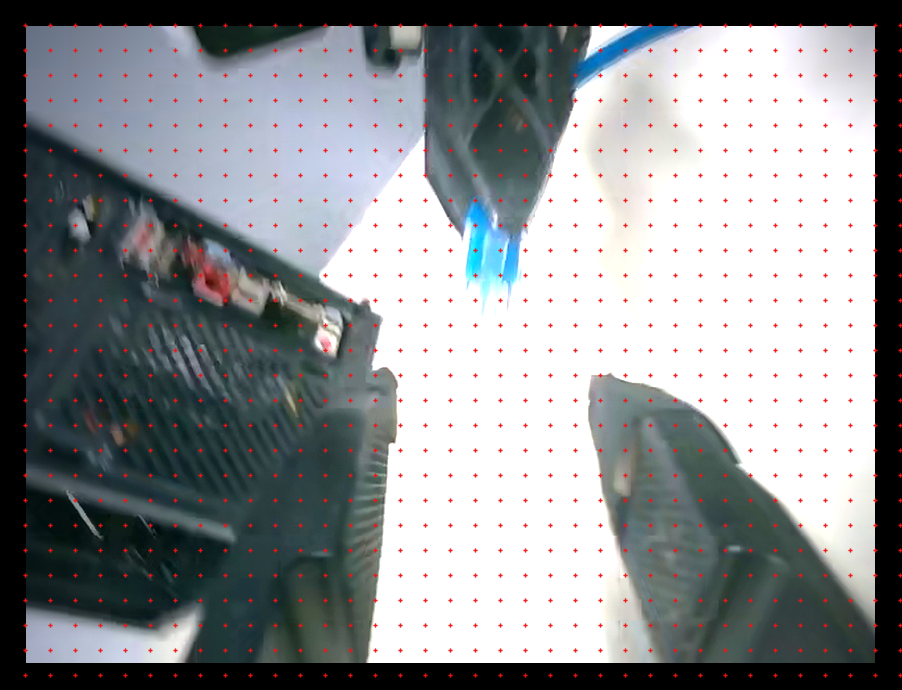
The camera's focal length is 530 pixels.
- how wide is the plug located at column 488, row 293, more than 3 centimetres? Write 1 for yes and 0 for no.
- 0
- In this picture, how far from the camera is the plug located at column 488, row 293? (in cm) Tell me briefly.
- Close to 8.4 centimetres.
